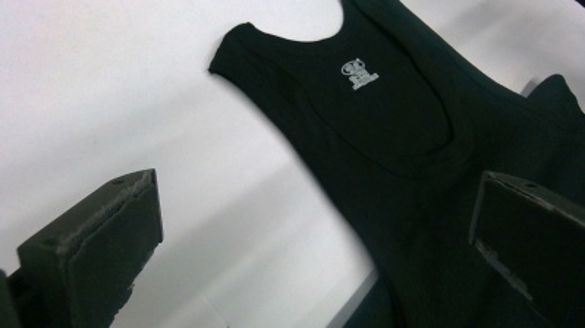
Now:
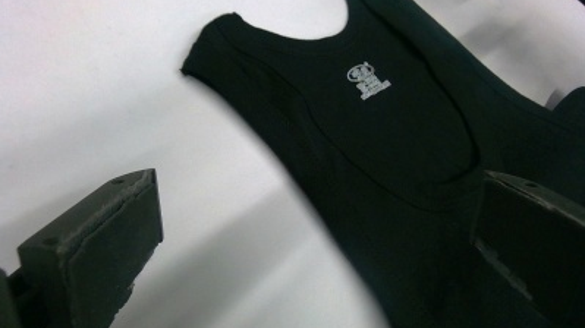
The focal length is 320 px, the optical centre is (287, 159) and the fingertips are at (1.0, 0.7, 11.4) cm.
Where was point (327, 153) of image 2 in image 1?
[324, 133]
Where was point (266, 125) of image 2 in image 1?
[275, 111]
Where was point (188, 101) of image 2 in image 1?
[213, 95]
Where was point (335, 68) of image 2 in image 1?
[331, 64]
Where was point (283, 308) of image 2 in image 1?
[285, 252]
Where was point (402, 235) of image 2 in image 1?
[384, 195]
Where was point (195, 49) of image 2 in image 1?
[219, 52]
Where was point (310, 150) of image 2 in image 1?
[310, 130]
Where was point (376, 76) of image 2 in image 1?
[366, 70]
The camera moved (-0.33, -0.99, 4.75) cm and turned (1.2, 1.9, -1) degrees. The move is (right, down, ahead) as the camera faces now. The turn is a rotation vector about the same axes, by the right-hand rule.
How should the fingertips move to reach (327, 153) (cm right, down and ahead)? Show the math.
In image 1: (324, 133)
Lens distortion: small
Without the rotation = (324, 133) rotated by (-1.2, -1.9, 1) degrees = (314, 140)
Parallax in x = 314 - 327 = -13 px
Pixels from centre = 314 - 287 = 27 px
Depth = (focal length * move right - pixels from centre * move ahead) / parallax = (320 * (-0.33) - 27 * 4.75) / (-13) = (-105.6 - 128.25) / (-13) = -233.85 / (-13) = 18.0 cm
Right of the camera = (x - centre x) * depth / focal length = (327 - 287) * 18.0 / 320 = 2.2 cm
Down from the camera = (y - centre y) * depth / focal length = (153 - 159) * 18.0 / 320 = -0.3 cm
From the fingertips = (right, down, depth) - fingertips = (2.2, -0.3, 18.0) - (1.0, 0.7, 11.4) = (1.2, -1.0, 6.6) cm
Would the fingertips close on that exact spot? no
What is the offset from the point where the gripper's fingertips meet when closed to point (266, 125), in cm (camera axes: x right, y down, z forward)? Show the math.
In image 1: (275, 111)
Lens distortion: small
Without the rotation = (275, 111) rotated by (-1.2, -1.9, 1) degrees = (265, 117)
Parallax in y = 117 - 125 = -8 px, too small to triangulate
Depth: about 16.8 cm
Right of the camera = (x - centre x) * depth / focal length = (266 - 287) * 16.8 / 320 = -1.1 cm
Down from the camera = (y - centre y) * depth / focal length = (125 - 159) * 16.8 / 320 = -1.8 cm
From the fingertips = (right, down, depth) - fingertips = (-1.1, -1.8, 16.8) - (1.0, 0.7, 11.4) = (-2.1, -2.5, 5.4) cm
Would the fingertips close on that exact spot? no
